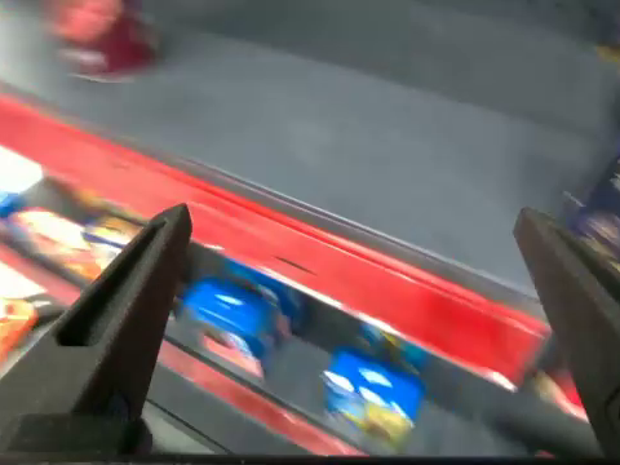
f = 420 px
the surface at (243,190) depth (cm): 24.3
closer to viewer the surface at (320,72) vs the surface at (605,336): surface at (605,336)
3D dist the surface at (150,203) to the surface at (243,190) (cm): 6.2
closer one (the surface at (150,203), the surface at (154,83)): surface at (150,203)
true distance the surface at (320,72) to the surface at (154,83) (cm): 12.5
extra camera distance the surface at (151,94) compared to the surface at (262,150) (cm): 4.2
